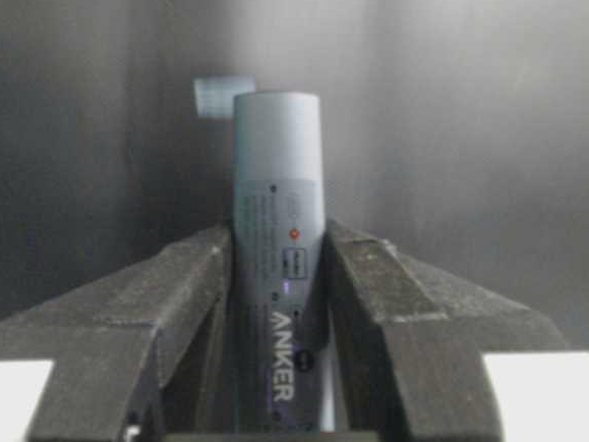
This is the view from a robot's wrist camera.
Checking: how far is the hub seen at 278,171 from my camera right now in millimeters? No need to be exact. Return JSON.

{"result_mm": 153}

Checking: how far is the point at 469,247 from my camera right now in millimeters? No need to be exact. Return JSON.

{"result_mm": 210}

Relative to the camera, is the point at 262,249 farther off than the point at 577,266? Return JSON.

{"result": false}

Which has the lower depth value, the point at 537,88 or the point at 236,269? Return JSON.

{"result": "point at 236,269"}

